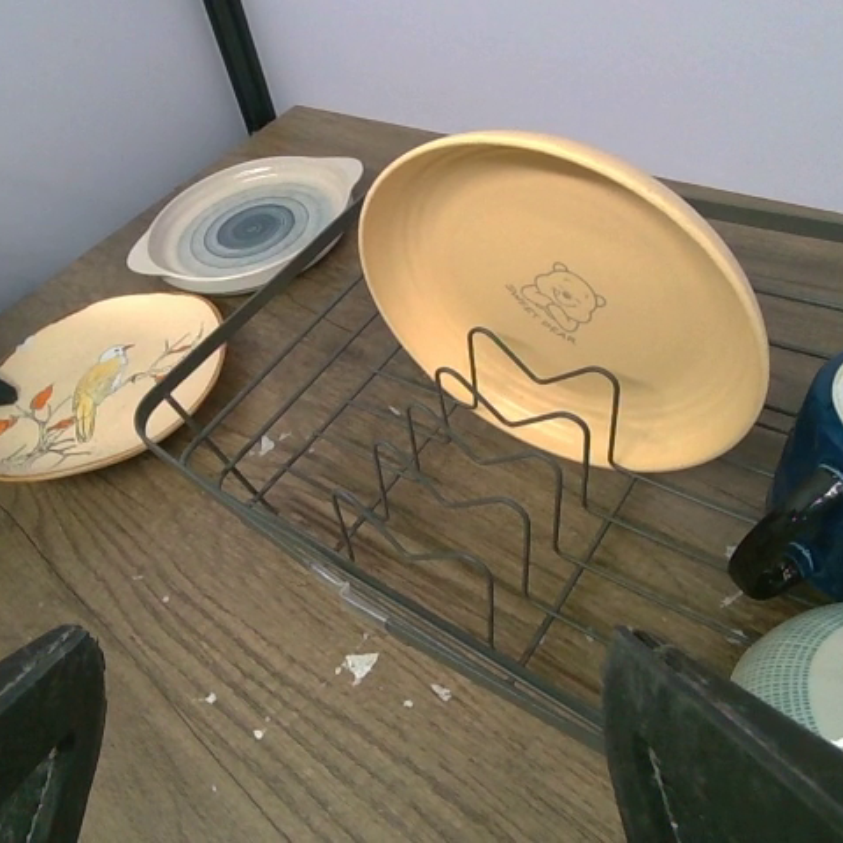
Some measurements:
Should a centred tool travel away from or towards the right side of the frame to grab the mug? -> towards
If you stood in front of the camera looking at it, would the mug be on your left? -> yes
